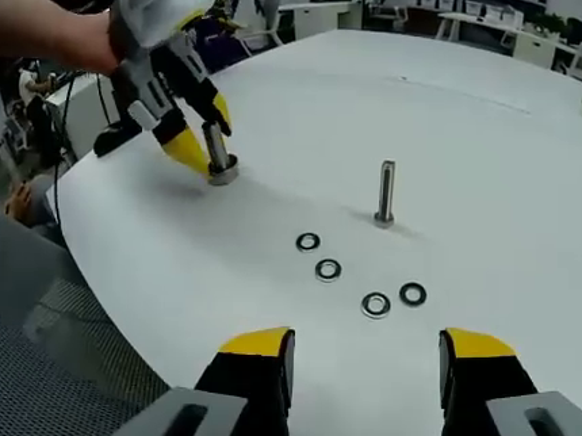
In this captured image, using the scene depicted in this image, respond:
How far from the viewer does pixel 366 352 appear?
0.159 m

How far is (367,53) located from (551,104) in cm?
48.9

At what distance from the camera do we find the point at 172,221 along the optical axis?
27.9 cm

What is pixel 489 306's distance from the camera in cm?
15.8

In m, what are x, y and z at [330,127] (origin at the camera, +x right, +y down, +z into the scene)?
(0.050, -0.119, 0.362)

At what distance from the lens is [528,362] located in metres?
0.120

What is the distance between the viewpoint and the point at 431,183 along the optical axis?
25.7cm

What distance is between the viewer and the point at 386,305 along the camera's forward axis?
0.179 metres

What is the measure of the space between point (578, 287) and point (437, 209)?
0.152 meters

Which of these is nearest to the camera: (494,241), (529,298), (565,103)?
(529,298)

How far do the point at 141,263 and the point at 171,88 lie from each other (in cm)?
17.3

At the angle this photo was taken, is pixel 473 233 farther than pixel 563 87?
No

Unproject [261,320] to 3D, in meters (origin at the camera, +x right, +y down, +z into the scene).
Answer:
(-0.022, 0.070, 0.189)

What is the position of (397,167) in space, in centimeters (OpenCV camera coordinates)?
(11.1, -5.4, 28.4)

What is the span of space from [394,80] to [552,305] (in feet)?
1.579

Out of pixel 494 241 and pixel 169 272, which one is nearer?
pixel 494 241

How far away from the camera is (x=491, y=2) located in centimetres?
284.2

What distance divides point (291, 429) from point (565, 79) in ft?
3.684

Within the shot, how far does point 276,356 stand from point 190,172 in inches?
11.56

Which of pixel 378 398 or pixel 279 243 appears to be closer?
pixel 378 398

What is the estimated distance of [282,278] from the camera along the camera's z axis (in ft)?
0.691

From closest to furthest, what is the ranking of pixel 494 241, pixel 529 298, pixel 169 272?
1. pixel 529 298
2. pixel 494 241
3. pixel 169 272

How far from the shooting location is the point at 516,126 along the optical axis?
31.9 centimetres
